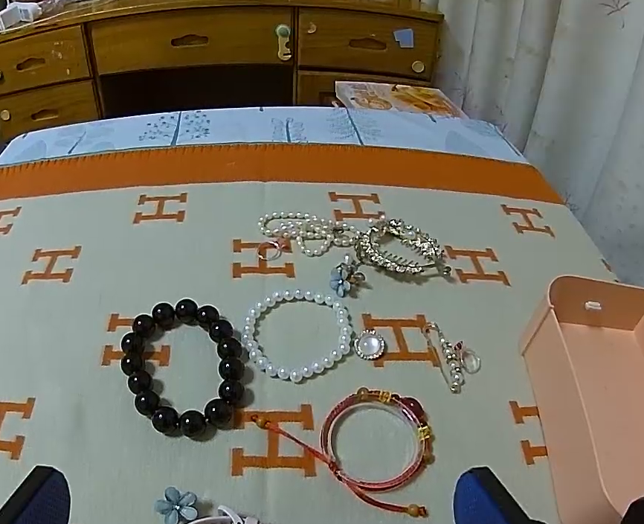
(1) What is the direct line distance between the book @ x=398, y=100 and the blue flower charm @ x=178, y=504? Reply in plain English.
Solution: The real-world distance between the book @ x=398, y=100 and the blue flower charm @ x=178, y=504 is approximately 86.1 cm.
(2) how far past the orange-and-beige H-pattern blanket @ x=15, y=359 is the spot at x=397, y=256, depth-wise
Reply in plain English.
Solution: The camera's distance to the spot at x=397, y=256 is greater than its distance to the orange-and-beige H-pattern blanket @ x=15, y=359 by 10.3 cm.
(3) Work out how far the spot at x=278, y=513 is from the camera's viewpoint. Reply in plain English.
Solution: The distance between the camera and the spot at x=278, y=513 comes out to 20.4 cm.
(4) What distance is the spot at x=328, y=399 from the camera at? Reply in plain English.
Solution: Along the camera's viewing axis, the spot at x=328, y=399 is 25.9 cm out.
